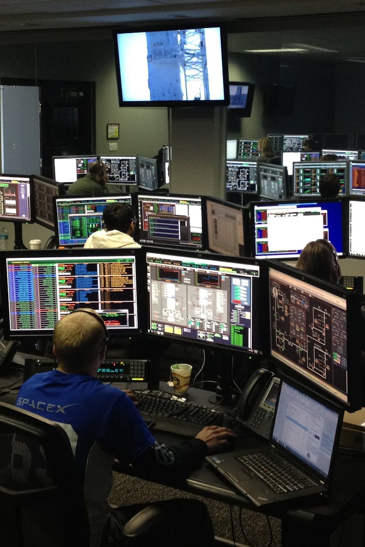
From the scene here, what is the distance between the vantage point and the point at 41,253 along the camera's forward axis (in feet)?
9.28

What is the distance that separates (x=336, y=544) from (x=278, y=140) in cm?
871

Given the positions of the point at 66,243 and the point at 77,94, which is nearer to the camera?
the point at 66,243

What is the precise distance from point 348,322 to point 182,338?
897mm

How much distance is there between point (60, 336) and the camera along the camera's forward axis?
82.2 inches

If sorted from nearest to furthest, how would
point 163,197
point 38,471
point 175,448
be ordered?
1. point 38,471
2. point 175,448
3. point 163,197

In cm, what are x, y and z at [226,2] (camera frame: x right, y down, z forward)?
(30, -184, 488)

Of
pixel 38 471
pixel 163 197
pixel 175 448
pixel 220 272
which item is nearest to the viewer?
pixel 38 471

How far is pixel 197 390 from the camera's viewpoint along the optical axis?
2779 millimetres

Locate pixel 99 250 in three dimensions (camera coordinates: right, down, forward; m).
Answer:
(-0.33, -0.09, 2.81)

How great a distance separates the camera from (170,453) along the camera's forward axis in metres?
2.06

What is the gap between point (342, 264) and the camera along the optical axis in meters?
4.29

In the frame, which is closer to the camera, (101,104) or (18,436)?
(18,436)

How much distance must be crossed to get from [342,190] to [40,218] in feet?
10.4

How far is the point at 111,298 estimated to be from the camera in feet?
9.33

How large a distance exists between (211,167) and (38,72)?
4032 mm

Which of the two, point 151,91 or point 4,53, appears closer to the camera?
point 151,91

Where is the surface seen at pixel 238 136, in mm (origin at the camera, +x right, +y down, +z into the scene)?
(868, -2130, 11195)

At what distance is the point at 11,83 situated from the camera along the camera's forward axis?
8.52 meters

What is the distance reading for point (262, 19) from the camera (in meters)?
5.56

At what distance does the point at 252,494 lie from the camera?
1.97m

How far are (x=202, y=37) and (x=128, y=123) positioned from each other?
4.71 meters

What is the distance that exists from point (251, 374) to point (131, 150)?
784cm
